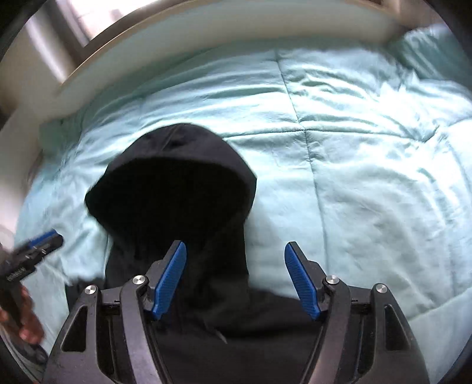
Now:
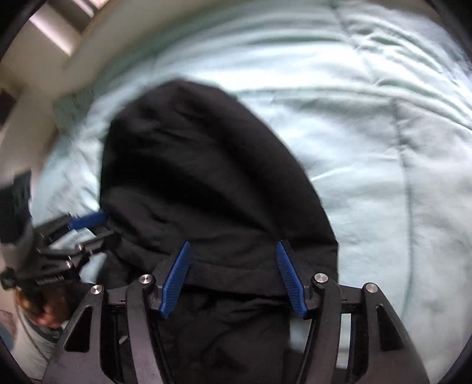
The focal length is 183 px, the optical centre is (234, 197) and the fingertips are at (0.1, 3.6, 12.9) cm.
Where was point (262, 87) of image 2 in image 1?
[220, 131]
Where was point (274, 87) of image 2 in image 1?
[226, 131]
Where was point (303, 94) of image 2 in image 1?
[244, 135]
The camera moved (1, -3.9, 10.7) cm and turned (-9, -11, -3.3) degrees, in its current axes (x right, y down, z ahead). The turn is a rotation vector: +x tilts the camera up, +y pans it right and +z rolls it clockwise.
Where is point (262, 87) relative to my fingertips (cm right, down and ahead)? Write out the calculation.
In image 1: (220, 131)
Lens distortion: too large to triangulate
Depth by eye ≈ 16.7 cm
Right of the camera ≈ 2.9 cm
Down from the camera ≈ -11.6 cm
From the fingertips = (right, down, depth) - fingertips = (2.9, -11.6, 16.7) - (0.1, 3.6, 12.9) = (2.8, -15.2, 3.8) cm
Between the fingers? no
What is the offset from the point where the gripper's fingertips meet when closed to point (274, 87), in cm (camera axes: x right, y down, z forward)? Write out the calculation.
In image 1: (226, 131)
Lens distortion: too large to triangulate
Depth by eye ≈ 16.2 cm
Right of the camera ≈ 4.1 cm
Down from the camera ≈ -11.4 cm
From the fingertips = (right, down, depth) - fingertips = (4.1, -11.4, 16.2) - (0.1, 3.6, 12.9) = (4.0, -15.0, 3.3) cm
Between the fingers? no
